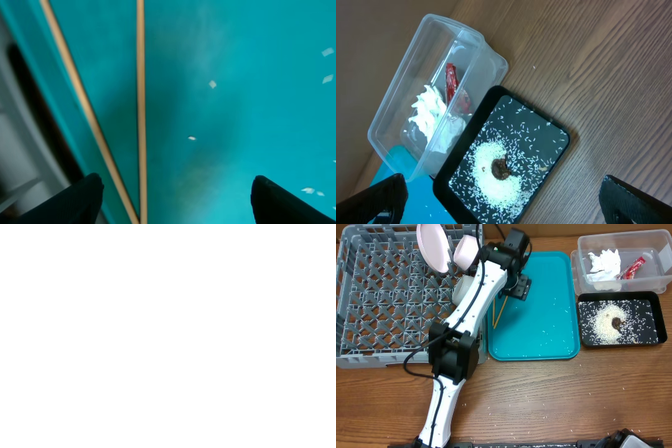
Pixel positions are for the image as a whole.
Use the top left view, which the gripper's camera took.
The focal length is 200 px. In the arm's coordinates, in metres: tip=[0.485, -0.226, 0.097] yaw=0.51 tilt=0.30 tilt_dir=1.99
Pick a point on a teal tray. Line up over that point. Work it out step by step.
Teal tray: at (257, 74)
Spot straight below the gripper: (172, 133)
Offset right in the picture ≈ 0.074 m
Offset up in the picture ≈ 0.055 m
Picture right, in the arm's axes = (cos(yaw), sin(yaw)) = (cos(0.51), sin(0.51)) = (0.873, 0.488)
Picture up, in the arm's axes = (-sin(yaw), cos(yaw)) = (-0.488, 0.873)
Move = offset right × picture right + offset up × picture up = 0.074 × (0.873, 0.488) + 0.055 × (-0.488, 0.873) = (0.038, 0.084) m
Target = tip + move = (0.485, -0.226) + (0.038, 0.084) = (0.523, -0.142) m
Length of the move = √(0.038² + 0.084²) = 0.092 m
Already lined up (within 0.02 m)? 0.092 ≥ 0.02, so no
